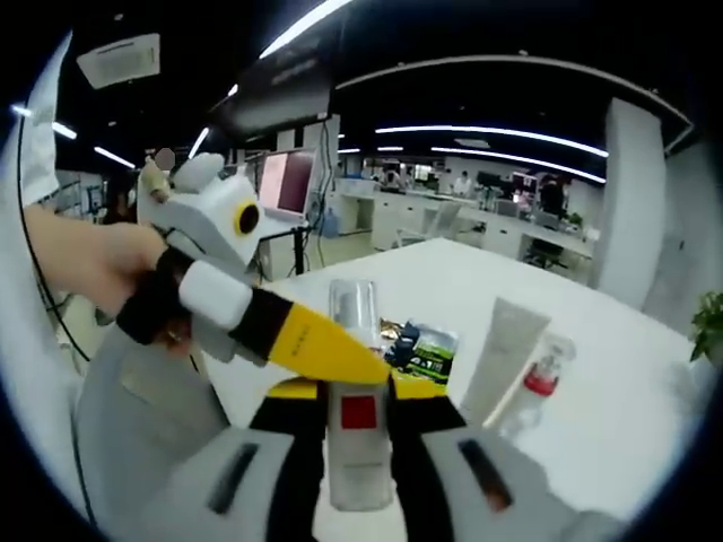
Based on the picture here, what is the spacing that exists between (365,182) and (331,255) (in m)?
1.36

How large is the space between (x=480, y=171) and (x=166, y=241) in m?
6.23

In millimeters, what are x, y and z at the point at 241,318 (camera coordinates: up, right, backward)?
(-20, -47, -85)

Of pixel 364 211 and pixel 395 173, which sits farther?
pixel 395 173

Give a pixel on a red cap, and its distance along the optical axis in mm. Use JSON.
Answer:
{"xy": [537, 390], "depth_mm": 154}

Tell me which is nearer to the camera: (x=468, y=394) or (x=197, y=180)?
(x=197, y=180)

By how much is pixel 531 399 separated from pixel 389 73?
378.9 cm

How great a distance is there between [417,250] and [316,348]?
0.93m

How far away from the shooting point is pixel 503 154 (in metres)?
4.42

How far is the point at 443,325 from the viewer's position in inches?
18.44

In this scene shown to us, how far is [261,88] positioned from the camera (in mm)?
586

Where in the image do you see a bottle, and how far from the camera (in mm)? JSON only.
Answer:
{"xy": [357, 429], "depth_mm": 86}

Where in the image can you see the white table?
(633, 395)

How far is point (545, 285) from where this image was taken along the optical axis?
68.9cm

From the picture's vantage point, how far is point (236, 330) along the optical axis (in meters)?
0.09

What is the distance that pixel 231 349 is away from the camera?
0.296 ft

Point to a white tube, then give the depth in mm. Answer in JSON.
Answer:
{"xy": [503, 359], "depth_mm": 190}

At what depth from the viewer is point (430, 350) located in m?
0.39

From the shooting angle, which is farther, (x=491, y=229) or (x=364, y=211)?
(x=364, y=211)

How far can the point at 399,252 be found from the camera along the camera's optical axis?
934 millimetres

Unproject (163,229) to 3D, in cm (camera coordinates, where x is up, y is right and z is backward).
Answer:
(2.5, -12.1, -10.8)
